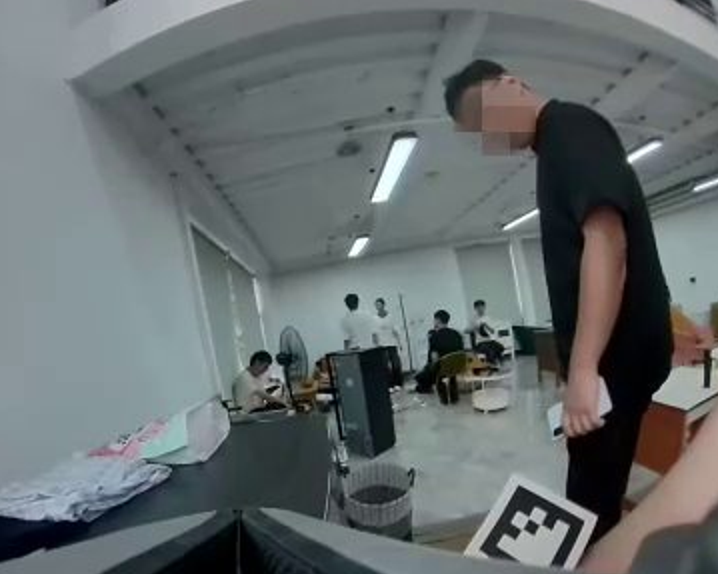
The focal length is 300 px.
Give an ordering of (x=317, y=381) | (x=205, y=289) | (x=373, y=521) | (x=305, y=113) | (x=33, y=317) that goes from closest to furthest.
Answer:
(x=33, y=317) → (x=373, y=521) → (x=305, y=113) → (x=205, y=289) → (x=317, y=381)

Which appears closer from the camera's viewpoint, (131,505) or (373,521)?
(131,505)

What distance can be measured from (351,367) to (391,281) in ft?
8.031

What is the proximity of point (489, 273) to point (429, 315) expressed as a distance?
1291mm

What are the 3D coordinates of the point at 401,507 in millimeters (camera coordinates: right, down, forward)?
(270, 995, 1240)

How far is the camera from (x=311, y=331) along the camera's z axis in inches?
192.29

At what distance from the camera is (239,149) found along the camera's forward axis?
2.356 m

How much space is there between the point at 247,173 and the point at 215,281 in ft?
3.911

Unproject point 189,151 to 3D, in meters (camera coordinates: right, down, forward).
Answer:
(-1.231, -1.149, 2.113)

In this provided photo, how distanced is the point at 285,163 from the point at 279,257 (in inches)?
87.55

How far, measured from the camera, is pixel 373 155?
3130 millimetres

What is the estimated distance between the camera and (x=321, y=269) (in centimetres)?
503.7

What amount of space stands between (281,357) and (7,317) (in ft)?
10.819

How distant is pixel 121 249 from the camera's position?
1.095 m

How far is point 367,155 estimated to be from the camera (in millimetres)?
3101

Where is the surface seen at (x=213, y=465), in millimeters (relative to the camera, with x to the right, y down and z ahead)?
(-211, 275, 373)

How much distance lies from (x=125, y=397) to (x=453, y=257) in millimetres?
5209

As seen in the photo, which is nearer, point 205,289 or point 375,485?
point 375,485

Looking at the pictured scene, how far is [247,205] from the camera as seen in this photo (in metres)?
3.343

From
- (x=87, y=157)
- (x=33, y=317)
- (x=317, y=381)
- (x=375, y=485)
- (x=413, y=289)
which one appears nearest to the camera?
(x=33, y=317)

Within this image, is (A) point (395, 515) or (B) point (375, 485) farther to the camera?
(B) point (375, 485)

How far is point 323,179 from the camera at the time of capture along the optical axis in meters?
3.347

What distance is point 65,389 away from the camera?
56.7cm
